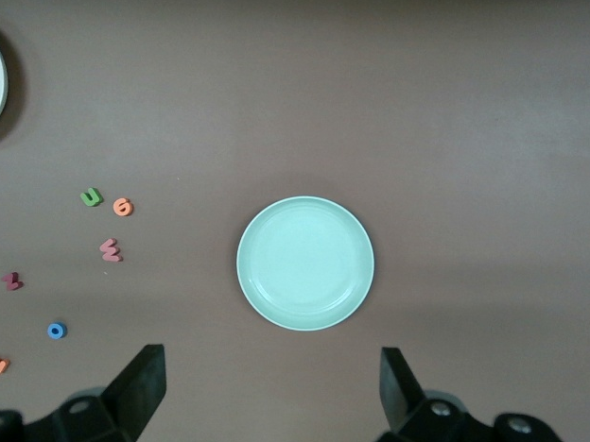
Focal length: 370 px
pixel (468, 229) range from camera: 0.535 m
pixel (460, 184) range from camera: 0.529 m
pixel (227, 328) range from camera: 0.569 m
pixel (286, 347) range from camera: 0.567 m
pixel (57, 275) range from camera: 0.574 m
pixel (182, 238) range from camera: 0.558 m
